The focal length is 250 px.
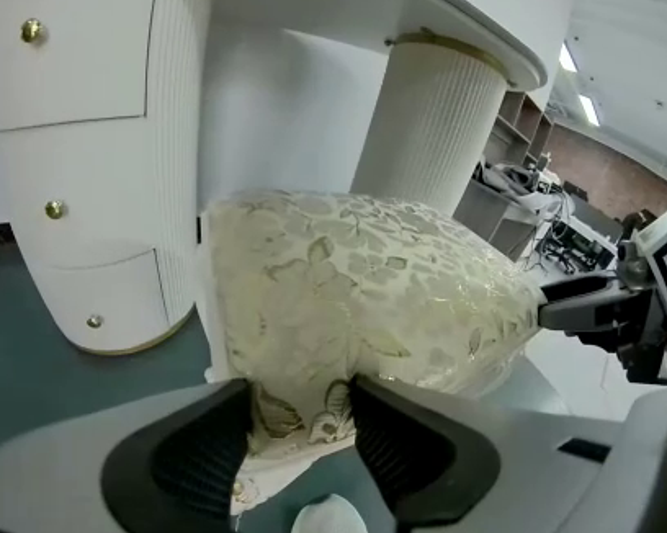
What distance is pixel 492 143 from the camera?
133.2 centimetres

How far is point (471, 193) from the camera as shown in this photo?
3.551 ft

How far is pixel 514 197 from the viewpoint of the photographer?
3.354ft

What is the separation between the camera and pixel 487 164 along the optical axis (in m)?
1.08

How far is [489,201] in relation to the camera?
1.08 meters
